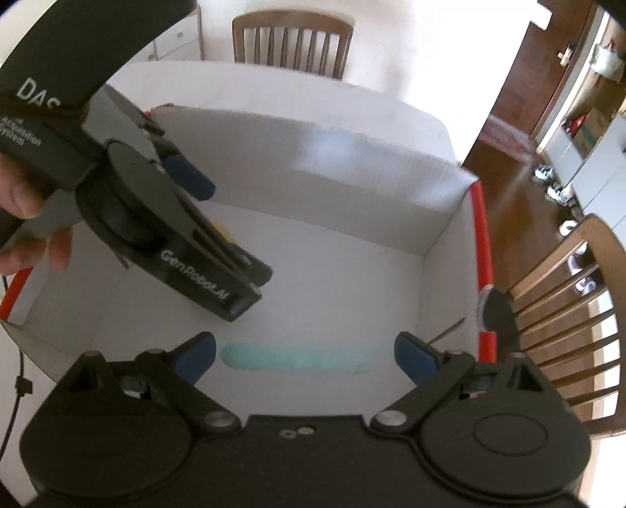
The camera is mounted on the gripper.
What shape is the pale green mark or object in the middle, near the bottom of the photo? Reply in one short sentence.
It is a long, thin strip with rounded ends.
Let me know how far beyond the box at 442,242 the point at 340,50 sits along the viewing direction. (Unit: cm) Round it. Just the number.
64
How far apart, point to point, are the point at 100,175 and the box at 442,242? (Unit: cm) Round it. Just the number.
24
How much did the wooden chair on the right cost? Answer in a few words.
Can't tell from the photo.
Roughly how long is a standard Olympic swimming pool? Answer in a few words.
50 metres
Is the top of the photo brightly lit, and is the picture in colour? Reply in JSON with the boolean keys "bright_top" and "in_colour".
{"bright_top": true, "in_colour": true}
